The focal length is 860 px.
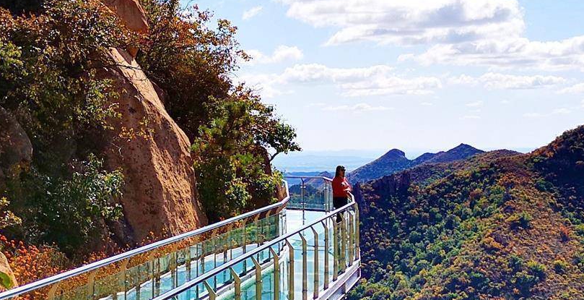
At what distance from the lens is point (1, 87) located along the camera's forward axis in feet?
46.3

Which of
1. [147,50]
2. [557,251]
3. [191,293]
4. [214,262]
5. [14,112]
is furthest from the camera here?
[557,251]

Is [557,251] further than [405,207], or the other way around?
[405,207]

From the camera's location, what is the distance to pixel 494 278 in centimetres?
5839

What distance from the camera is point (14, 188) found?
13342mm

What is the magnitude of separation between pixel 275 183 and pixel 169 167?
3922 millimetres

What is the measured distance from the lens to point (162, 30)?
761 inches

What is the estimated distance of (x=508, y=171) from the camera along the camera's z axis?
242 feet

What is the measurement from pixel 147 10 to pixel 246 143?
12.3 ft

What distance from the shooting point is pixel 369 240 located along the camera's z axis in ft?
237

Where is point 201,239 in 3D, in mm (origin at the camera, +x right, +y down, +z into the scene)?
(-1183, 1174, 11575)

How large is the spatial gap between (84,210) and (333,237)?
4.05 metres

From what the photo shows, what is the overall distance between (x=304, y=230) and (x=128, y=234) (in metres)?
4.87

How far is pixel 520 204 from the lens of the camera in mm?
68188

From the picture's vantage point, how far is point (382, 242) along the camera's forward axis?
7291 centimetres

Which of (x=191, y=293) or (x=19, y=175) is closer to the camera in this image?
(x=191, y=293)

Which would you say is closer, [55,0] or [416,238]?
[55,0]

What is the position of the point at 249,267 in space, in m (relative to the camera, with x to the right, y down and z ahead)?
(-0.42, 1.20, 8.97)

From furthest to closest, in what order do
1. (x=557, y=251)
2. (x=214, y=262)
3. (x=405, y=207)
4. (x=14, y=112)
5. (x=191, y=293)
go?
1. (x=405, y=207)
2. (x=557, y=251)
3. (x=14, y=112)
4. (x=214, y=262)
5. (x=191, y=293)

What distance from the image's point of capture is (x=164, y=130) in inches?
661

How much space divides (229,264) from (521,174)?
68912mm

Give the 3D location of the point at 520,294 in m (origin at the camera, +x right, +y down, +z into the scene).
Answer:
(15.35, 9.65, 57.23)

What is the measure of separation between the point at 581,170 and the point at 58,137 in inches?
2538
